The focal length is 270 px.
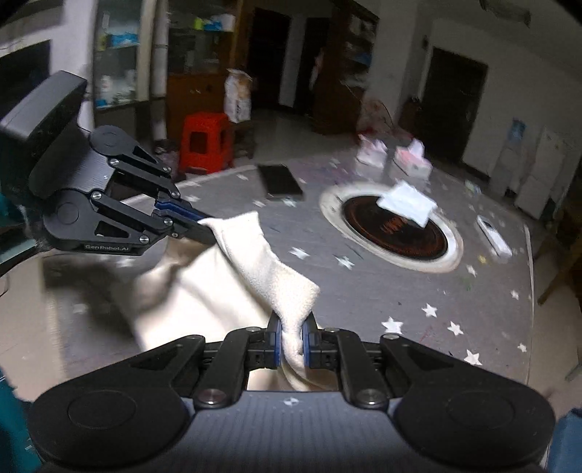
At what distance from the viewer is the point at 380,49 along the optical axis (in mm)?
3137

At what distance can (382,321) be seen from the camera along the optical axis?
1.022 feet

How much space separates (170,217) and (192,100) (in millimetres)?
2171

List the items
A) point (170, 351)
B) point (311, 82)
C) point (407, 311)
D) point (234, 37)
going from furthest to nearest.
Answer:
point (311, 82), point (234, 37), point (407, 311), point (170, 351)

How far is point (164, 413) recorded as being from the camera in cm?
4.5

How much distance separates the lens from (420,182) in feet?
2.47

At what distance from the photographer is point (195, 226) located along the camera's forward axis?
8.43 inches

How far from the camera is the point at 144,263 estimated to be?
325 mm

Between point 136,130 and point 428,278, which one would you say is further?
point 136,130

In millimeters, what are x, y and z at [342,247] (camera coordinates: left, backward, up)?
(-80, -418, 6)

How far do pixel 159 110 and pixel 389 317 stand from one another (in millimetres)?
2062

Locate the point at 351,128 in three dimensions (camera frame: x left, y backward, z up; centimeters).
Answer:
(-95.4, -387.9, 193.6)

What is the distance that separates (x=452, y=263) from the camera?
0.43 metres

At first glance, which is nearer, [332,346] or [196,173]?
[332,346]

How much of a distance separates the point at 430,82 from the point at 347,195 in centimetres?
463.9

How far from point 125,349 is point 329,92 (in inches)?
156.88

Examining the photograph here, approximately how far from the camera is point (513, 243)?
564 mm

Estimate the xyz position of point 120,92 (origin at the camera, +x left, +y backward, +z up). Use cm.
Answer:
(104.8, -120.0, 98.0)

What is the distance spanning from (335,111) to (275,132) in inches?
38.39

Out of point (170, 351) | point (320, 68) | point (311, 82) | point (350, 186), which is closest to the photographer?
point (170, 351)

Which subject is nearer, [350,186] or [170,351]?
[170,351]

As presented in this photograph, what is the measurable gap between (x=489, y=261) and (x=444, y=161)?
4402 mm

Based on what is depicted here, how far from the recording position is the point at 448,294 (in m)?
0.36
